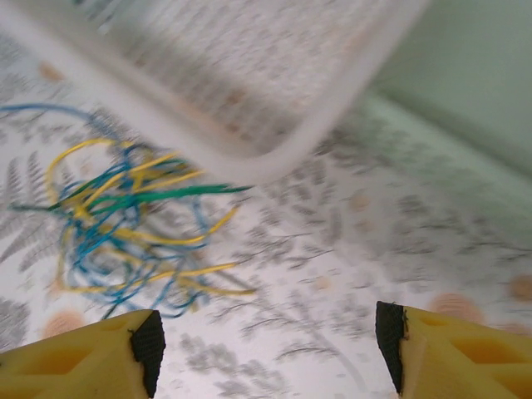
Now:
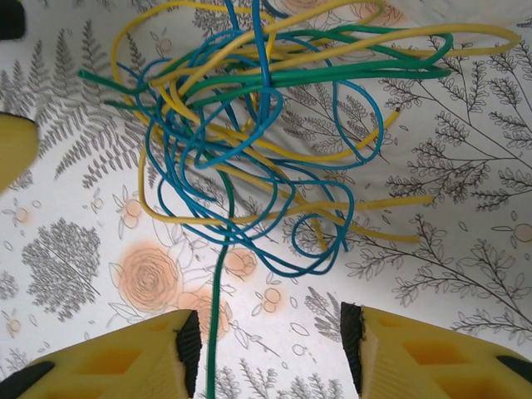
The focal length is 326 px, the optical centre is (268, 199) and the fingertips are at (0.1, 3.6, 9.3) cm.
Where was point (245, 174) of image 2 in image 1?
[128, 255]
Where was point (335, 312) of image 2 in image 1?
[202, 351]
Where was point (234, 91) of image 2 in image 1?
[121, 203]
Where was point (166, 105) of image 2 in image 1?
[77, 212]
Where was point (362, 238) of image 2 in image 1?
[217, 295]
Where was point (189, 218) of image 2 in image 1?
[91, 287]
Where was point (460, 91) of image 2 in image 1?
[273, 193]
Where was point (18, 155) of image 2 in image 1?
out of view
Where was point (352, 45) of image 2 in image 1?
[186, 175]
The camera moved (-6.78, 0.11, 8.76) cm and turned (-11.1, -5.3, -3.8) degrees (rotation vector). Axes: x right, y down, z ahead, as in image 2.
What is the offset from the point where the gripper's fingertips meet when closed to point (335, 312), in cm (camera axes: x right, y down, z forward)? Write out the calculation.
In image 1: (202, 351)
Lens distortion: small
With the camera's turn undone = (202, 351) rotated by (11.1, 5.3, 3.8) degrees = (229, 275)
Disparity in x = 229 − 335 = -106 px
Pixels from centre = 229 − 268 = -39 px
Depth = (focal length × move right − pixels from centre × move ahead) / disparity = (326 × (-6.78) − (-39) × 8.76) / (-106) = (-2210.28 − (-341.64)) / (-106) = -1868.64 / (-106) = 17.6 cm
Right of the camera = (x − centre x) × depth / focal length = (335 − 268) × 17.6 / 326 = 3.6 cm
Down from the camera = (y − centre y) × depth / focal length = (312 − 199) × 17.6 / 326 = 6.1 cm
From the fingertips = (right, down, depth) − fingertips = (3.6, 6.1, 17.6) − (0.1, 3.6, 9.3) = (3.5, 2.5, 8.3) cm
Between the fingers? no
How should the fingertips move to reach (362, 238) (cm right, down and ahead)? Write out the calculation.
In image 1: (217, 295)
Lens distortion: small
With the camera's turn undone = (217, 295) rotated by (11.1, 5.3, 3.8) degrees = (245, 226)
Disparity in x = 245 − 362 = -117 px
Pixels from centre = 245 − 268 = -23 px
Depth = (focal length × move right − pixels from centre × move ahead) / disparity = (326 × (-6.78) − (-23) × 8.76) / (-117) = (-2210.28 − (-201.48)) / (-117) = -2008.8 / (-117) = 17.2 cm
Right of the camera = (x − centre x) × depth / focal length = (362 − 268) × 17.2 / 326 = 5.0 cm
Down from the camera = (y − centre y) × depth / focal length = (238 − 199) × 17.2 / 326 = 2.1 cm
From the fingertips = (right, down, depth) − fingertips = (5.0, 2.1, 17.2) − (0.1, 3.6, 9.3) = (4.9, -1.5, 7.9) cm
Between the fingers? no
